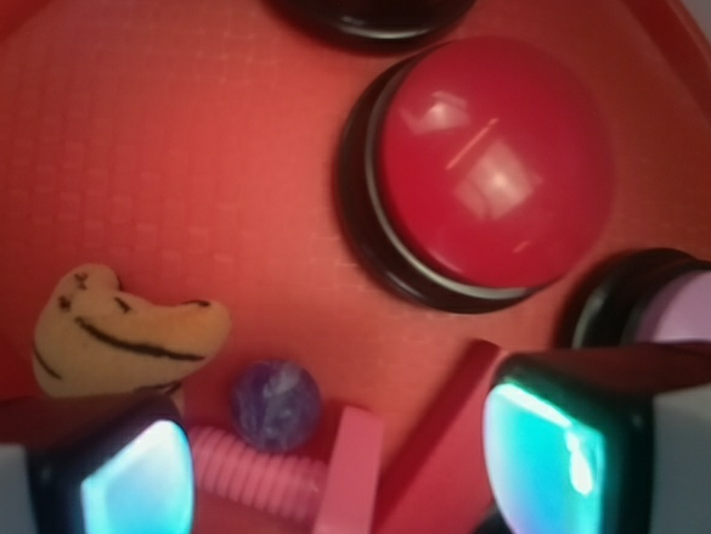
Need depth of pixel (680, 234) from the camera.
160 mm
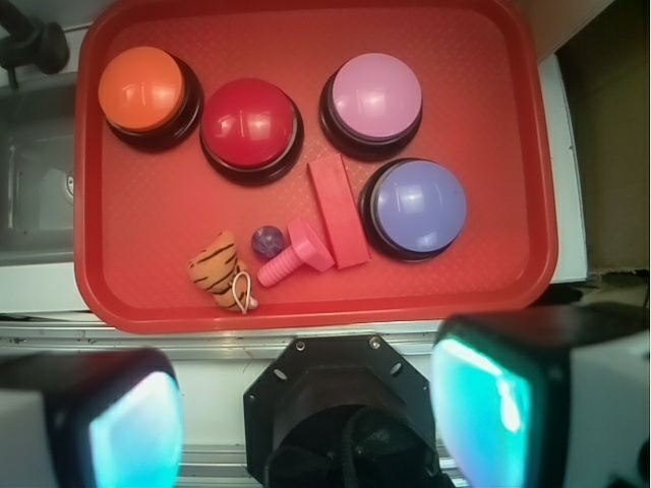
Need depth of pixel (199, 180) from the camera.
286 mm
